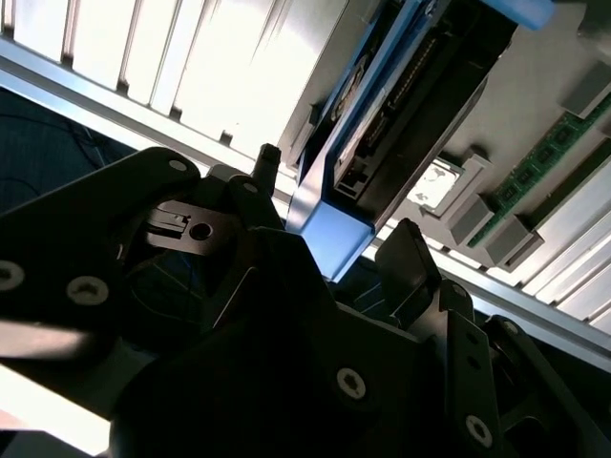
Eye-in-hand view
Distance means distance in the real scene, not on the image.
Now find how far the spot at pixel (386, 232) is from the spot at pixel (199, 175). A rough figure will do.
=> 229 mm
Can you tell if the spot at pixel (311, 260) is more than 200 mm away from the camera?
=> No
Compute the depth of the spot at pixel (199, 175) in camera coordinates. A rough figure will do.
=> 105 mm
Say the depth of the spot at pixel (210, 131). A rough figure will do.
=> 278 mm
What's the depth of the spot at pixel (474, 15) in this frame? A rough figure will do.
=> 94 mm
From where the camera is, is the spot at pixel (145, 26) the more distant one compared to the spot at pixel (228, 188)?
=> Yes
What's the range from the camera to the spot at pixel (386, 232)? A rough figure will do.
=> 312 mm
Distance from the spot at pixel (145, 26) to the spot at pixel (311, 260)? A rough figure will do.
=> 231 mm
